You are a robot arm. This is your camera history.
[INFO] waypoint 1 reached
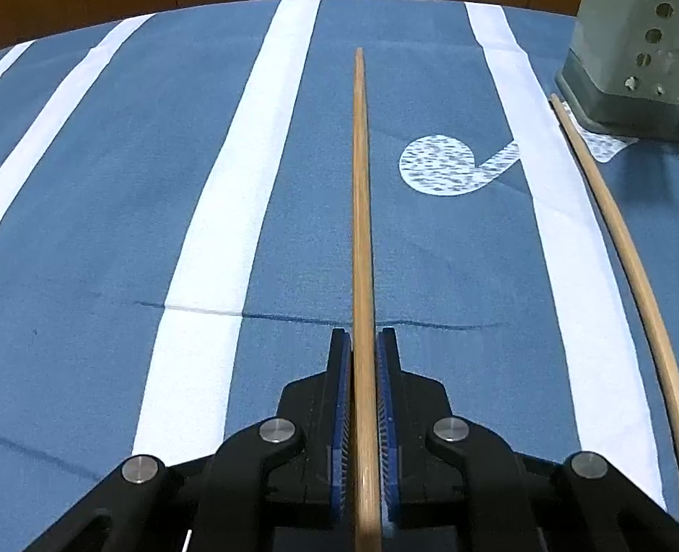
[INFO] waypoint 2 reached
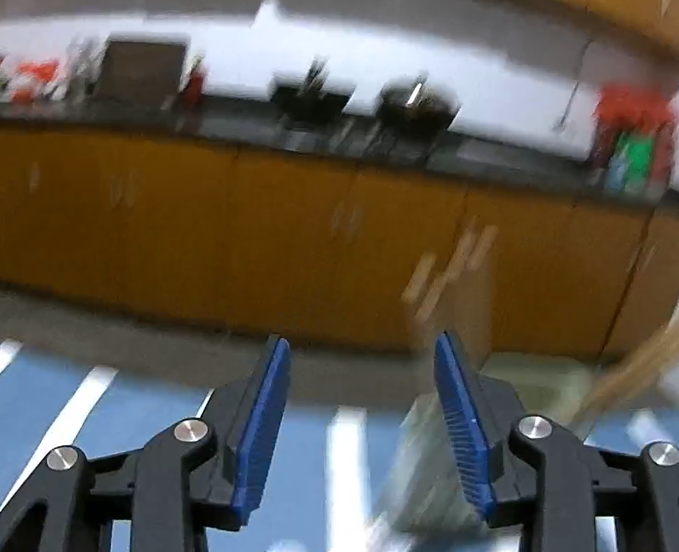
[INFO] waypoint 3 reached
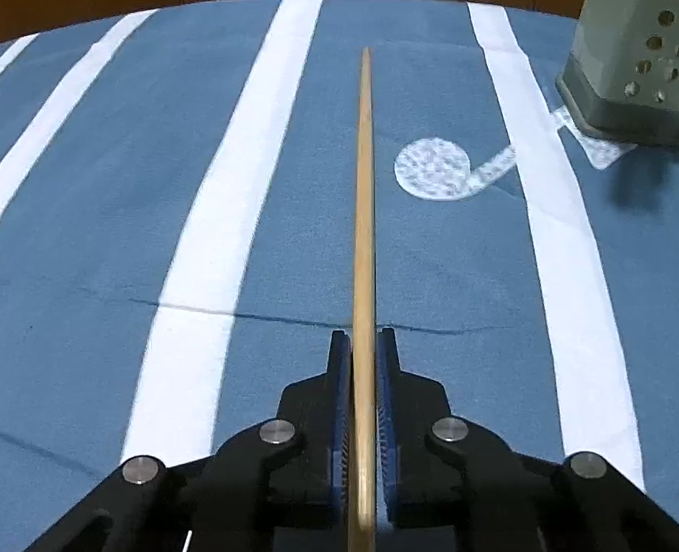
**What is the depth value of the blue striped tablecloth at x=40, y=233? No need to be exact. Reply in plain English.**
About 16 centimeters.

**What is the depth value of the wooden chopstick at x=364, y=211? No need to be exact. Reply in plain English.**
Roughly 15 centimeters.

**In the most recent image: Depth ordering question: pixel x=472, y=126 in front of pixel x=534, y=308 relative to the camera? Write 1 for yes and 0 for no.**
0

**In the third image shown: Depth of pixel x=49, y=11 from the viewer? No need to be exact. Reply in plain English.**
Close to 118 centimeters.

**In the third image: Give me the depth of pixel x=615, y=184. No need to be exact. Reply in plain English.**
That's 18 centimeters.

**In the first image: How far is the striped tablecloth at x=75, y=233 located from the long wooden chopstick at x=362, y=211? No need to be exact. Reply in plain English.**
About 12 centimeters.

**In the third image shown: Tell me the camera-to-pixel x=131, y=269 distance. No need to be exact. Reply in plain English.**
Close to 15 centimeters.

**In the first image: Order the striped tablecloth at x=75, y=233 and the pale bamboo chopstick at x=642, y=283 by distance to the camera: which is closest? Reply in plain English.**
Pretty sure it's the pale bamboo chopstick.

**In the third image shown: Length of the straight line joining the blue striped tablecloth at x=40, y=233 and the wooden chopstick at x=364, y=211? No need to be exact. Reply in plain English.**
Approximately 14 centimeters.

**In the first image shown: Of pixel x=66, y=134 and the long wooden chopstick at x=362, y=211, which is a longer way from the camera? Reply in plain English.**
Pixel x=66, y=134 is farther.

